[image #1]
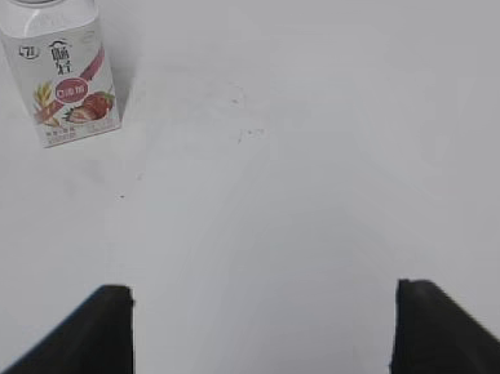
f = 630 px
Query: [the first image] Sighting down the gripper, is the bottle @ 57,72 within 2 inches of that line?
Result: no
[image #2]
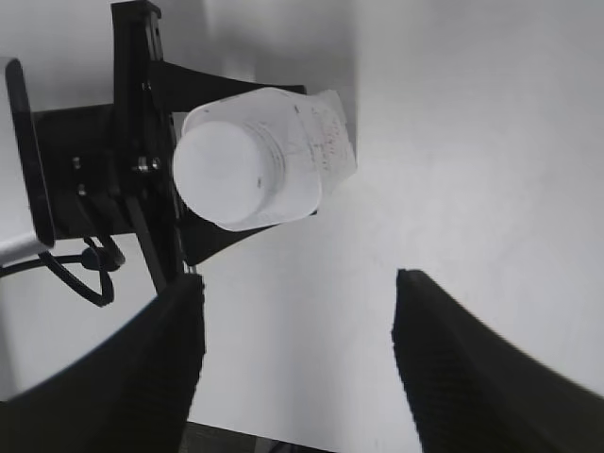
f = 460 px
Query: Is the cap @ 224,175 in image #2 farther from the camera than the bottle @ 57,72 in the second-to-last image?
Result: no
